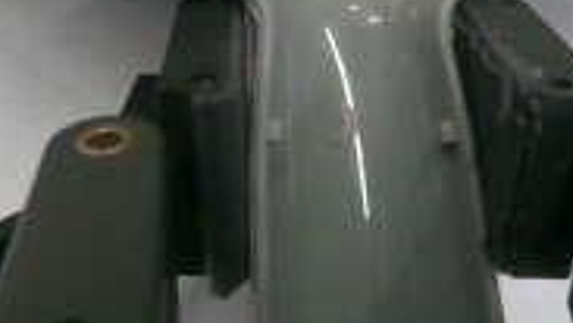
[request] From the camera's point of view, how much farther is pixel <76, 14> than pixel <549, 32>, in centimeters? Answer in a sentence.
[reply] Pixel <76, 14> is more remote from the camera than pixel <549, 32> by 3.3 cm.
